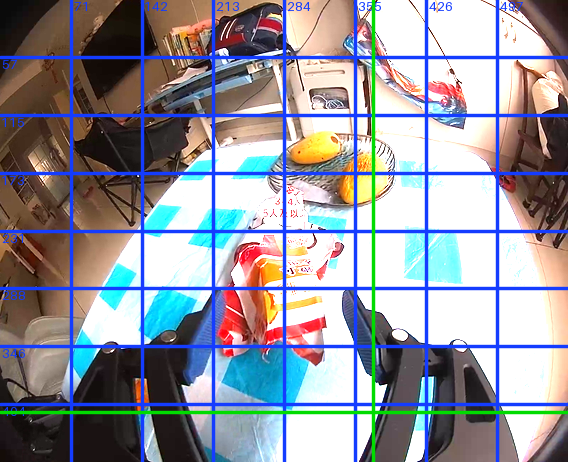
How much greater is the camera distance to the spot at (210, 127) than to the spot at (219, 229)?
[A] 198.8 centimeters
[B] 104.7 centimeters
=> B
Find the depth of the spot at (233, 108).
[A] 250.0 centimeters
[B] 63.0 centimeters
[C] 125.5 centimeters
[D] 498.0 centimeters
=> C
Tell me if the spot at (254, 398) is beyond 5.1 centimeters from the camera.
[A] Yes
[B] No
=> A
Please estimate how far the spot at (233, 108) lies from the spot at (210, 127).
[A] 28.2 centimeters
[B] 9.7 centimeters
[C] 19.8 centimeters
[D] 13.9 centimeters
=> C
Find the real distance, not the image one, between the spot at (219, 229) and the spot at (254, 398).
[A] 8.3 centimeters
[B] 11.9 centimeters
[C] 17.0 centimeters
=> C
